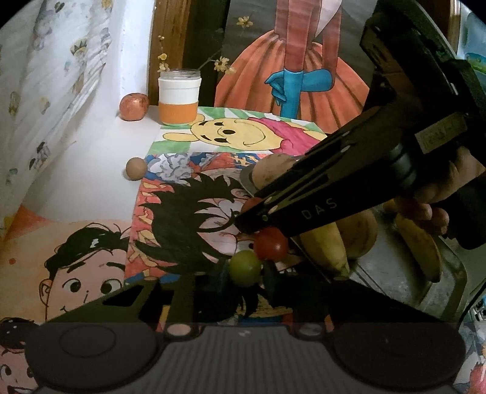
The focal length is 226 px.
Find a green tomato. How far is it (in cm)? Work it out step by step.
Location: (244, 268)
Edge pixels: (245, 249), (245, 287)
Size in pixels = 287 − 249 = 38 px
Actual size ≈ 2.7 cm
Distance from the camera = focal length × actual size ÷ size in pixels = 226 × 2.7 ÷ 38 = 16.1 cm
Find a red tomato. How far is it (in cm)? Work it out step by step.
Location: (270, 244)
Edge pixels: (253, 242), (288, 245)
Size in pixels = √((288 − 253)² + (245 − 242)²) = 35 px
Actual size ≈ 2.8 cm
Distance from the camera = focal length × actual size ÷ size in pixels = 226 × 2.8 ÷ 35 = 18.1 cm
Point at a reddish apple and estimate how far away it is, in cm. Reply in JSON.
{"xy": [133, 107], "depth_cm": 37.4}
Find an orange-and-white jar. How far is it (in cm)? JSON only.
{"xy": [180, 97], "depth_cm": 36.4}
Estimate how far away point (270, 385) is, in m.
0.037
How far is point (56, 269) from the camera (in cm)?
13.2
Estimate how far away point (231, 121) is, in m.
0.442
